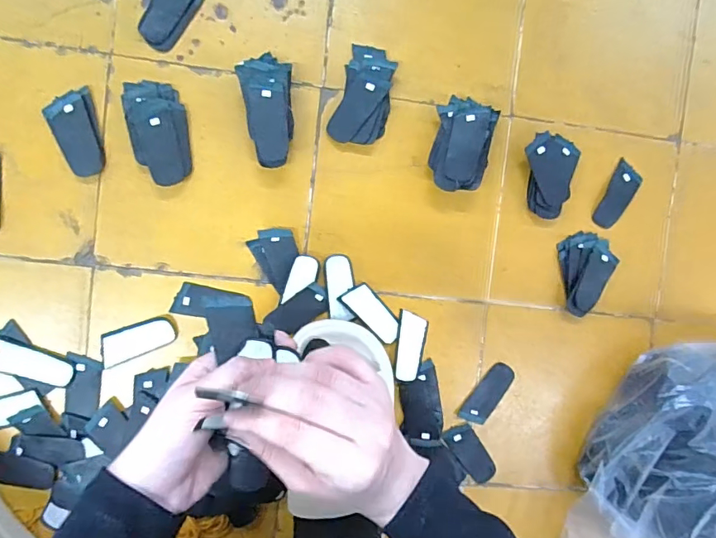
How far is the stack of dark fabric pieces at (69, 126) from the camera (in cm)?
44.3
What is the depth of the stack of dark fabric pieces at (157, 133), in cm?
45.2
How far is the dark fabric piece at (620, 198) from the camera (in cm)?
52.7
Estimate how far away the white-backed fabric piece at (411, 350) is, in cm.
50.6
